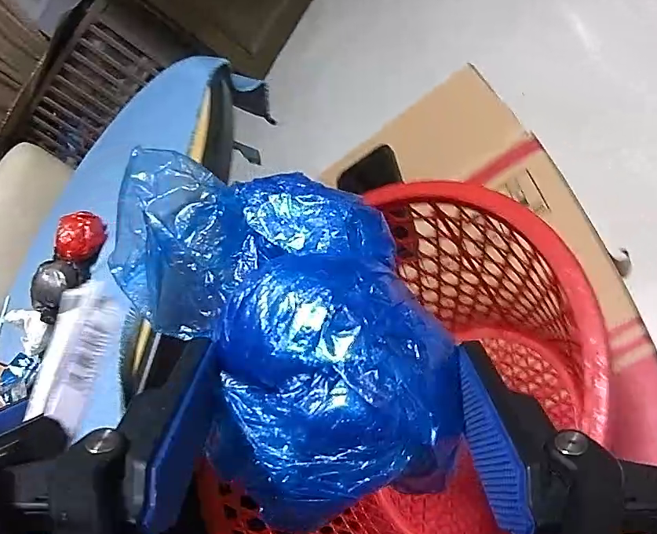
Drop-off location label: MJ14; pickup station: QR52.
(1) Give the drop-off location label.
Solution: MJ14
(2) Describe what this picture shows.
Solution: A gripper holds a crumpled blue plastic bag over a red mesh basket, with a blue-covered surface holding small items to the left.
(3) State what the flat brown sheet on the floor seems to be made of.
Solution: Cardboard
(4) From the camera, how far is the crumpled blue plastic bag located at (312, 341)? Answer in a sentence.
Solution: Relative to the camera, the crumpled blue plastic bag located at (312, 341) sits at a depth of 10.0 cm.
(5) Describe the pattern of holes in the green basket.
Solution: The basket is red, not green; its holes form a lattice.
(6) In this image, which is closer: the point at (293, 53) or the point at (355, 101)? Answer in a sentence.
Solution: Between the point at (293, 53) and the point at (355, 101), the one closer to the camera is the point at (355, 101).
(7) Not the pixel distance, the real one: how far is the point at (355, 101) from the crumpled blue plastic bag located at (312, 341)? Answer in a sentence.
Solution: A straight line from the point at (355, 101) to the crumpled blue plastic bag located at (312, 341) would be 145.6 cm long.
